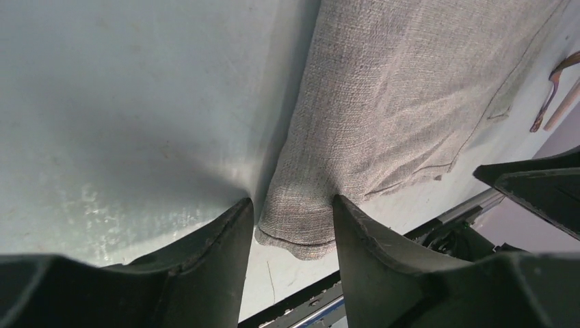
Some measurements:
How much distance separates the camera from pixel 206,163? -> Approximately 12 cm.
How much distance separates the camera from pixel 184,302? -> Approximately 6 cm.
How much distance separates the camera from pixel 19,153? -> Approximately 8 cm.
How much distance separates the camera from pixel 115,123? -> Approximately 9 cm.
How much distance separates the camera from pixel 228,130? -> Approximately 12 cm.
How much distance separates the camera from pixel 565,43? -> Approximately 30 cm.
